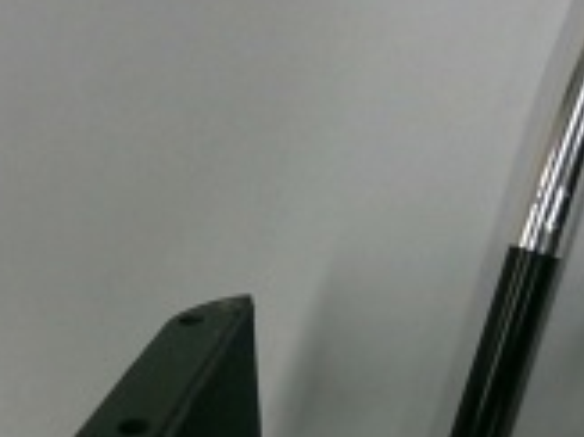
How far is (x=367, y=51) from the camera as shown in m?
0.125

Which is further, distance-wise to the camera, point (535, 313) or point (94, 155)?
point (94, 155)

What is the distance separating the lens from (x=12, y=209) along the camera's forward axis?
5.46 inches

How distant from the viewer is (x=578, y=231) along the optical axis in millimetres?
115

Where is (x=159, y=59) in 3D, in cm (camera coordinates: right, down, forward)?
(-2.1, -2.5, 13.3)

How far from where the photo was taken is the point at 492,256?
0.118m

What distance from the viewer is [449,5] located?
0.399 feet

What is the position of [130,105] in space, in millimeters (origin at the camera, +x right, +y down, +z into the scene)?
(-26, -18, 134)

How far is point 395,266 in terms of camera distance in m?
0.122

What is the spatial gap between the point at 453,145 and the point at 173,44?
0.158 ft

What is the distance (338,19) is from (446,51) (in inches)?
0.70

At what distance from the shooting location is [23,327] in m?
0.137

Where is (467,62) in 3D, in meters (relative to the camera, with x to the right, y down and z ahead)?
(0.027, -0.024, 0.120)

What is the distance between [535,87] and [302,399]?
0.200 ft

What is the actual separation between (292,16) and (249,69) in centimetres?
1.1

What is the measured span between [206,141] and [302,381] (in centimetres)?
4.2

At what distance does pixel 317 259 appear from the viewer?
0.125 m

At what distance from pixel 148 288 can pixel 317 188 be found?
33 millimetres

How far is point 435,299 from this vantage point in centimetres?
12.0
